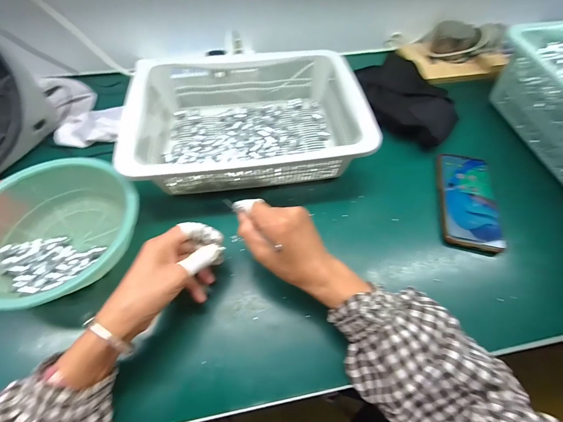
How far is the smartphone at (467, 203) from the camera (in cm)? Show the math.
Edges: (466, 156), (475, 250)
Real span parallel to the image plane ≈ 13.5 cm
Span in pixels = sqrt((475 - 466)^2 + (250 - 156)^2) = 94 px
Focal length ≈ 280 px
Depth = focal length * real span / span in pixels = 280 * 13.5 / 94 = 40.2 cm
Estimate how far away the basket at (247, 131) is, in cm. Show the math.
Edges: (114, 146), (381, 129)
Real span parallel to the image plane ≈ 42.4 cm
Span in pixels = sqrt((381 - 114)^2 + (146 - 129)^2) = 268 px
Depth = focal length * real span / span in pixels = 280 * 42.4 / 268 = 44.3 cm
